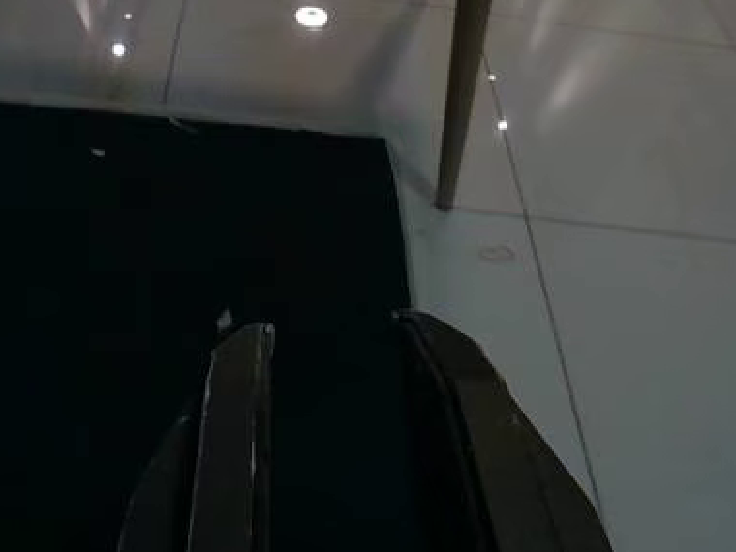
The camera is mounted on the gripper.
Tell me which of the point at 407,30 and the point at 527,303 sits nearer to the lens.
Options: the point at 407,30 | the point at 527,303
the point at 527,303
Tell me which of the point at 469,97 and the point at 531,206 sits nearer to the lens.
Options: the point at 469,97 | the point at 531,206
the point at 469,97
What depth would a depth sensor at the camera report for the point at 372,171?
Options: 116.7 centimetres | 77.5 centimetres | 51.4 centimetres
116.7 centimetres
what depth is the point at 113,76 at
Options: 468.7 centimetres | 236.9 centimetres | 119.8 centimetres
119.8 centimetres
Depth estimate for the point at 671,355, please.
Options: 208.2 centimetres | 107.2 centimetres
107.2 centimetres
